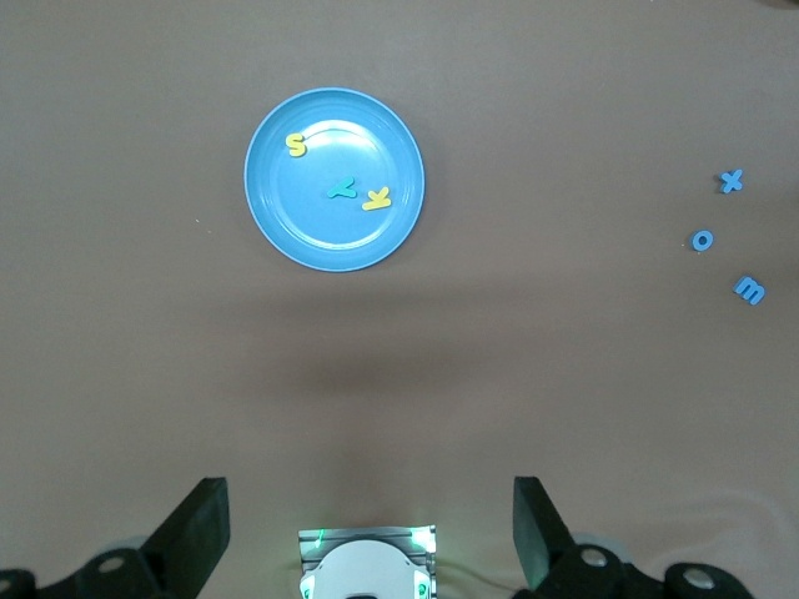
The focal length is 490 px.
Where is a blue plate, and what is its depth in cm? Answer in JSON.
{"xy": [333, 171], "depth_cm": 54.4}
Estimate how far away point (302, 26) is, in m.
0.509
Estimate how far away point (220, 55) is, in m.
0.513
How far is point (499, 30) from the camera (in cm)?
51.9
